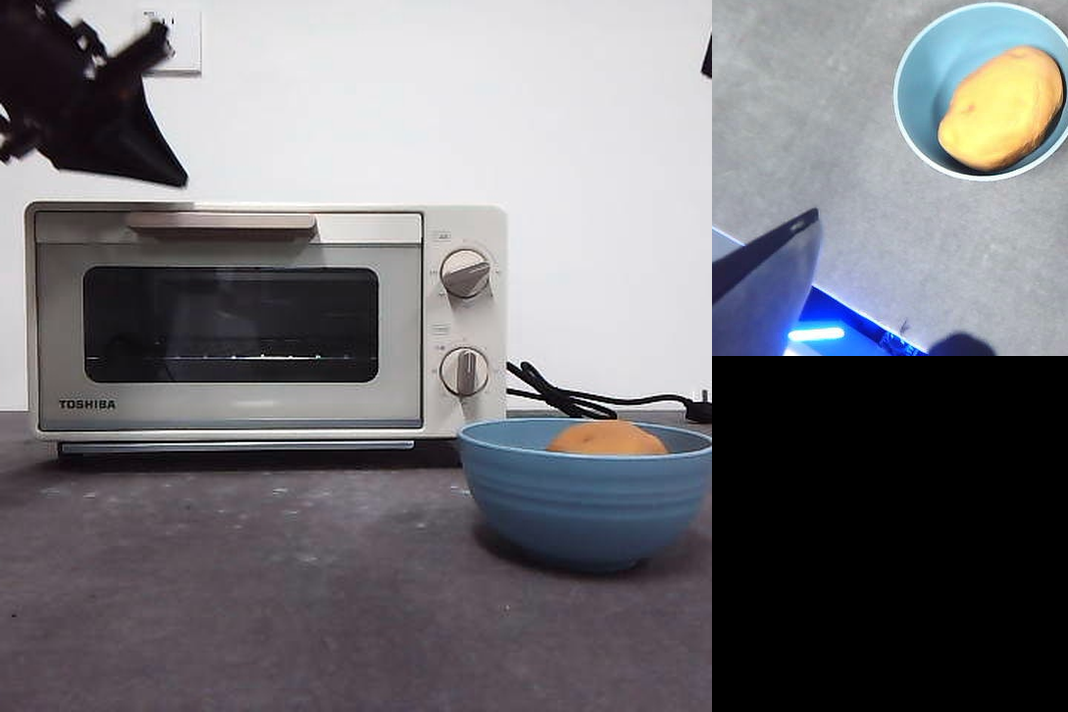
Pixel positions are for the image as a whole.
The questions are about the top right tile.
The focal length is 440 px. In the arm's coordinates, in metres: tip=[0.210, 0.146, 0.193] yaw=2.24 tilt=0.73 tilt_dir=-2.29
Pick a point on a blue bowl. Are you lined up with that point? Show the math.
Blue bowl: at (918, 76)
Spot straight below the gripper: (993, 262)
Error right in the image ≈ -0.046 m
Error up in the image ≈ 0.123 m
Image right, in the arm's axes = (cos(yaw), sin(yaw)) = (cos(2.24), sin(2.24)) = (-0.620, 0.784)
Image up, in the arm's axes = (-sin(yaw), cos(yaw)) = (-0.784, -0.620)
Move = error right * image right + error up * image up = -0.046 * (-0.620, 0.784) + 0.123 * (-0.784, -0.620) = (-0.068, -0.112) m
Goal = tip + move = (0.210, 0.146) + (-0.068, -0.112) = (0.142, 0.034) m
Length of the move = sqrt((-0.068)^2 + (-0.112)^2) = 0.131 m
Lined up (within 0.02 m)? 0.131 >= 0.02, so no
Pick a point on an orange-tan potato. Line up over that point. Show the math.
Orange-tan potato: at (1003, 109)
Spot straight below the gripper: (993, 262)
Error right in the image ≈ 0.012 m
Error up in the image ≈ 0.088 m
Image right, in the arm's axes = (cos(yaw), sin(yaw)) = (cos(2.24), sin(2.24)) = (-0.620, 0.784)
Image up, in the arm's axes = (-sin(yaw), cos(yaw)) = (-0.784, -0.620)
Move = error right * image right + error up * image up = 0.012 * (-0.620, 0.784) + 0.088 * (-0.784, -0.620) = (-0.076, -0.045) m
Goal = tip + move = (0.210, 0.146) + (-0.076, -0.045) = (0.134, 0.101) m
Length of the move = sqrt((-0.076)^2 + (-0.045)^2) = 0.088 m
Lined up to begin with (within 0.02 m)? 0.088 >= 0.02, so no
